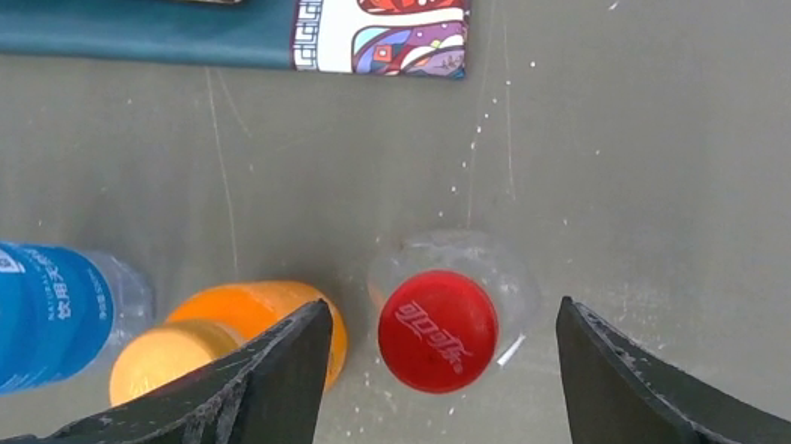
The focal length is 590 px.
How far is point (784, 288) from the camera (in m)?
0.294
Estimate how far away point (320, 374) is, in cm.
13.8
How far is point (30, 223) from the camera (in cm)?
31.3
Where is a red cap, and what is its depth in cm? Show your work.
Position in the image: (439, 319)
Edge pixels: (438, 271), (438, 392)
Span in pixels = 392 - 271 = 121 px
Real span ~ 2.9 cm
Distance from the camera = focal length * real span / span in pixels = 590 * 2.9 / 121 = 14.1 cm
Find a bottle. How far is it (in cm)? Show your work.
Position in the image: (58, 310)
Edge pixels: (64, 249), (64, 378)
Span in pixels = 378 - 249 = 129 px
Real span ~ 5.5 cm
Distance from the camera = focal length * real span / span in pixels = 590 * 5.5 / 129 = 25.2 cm
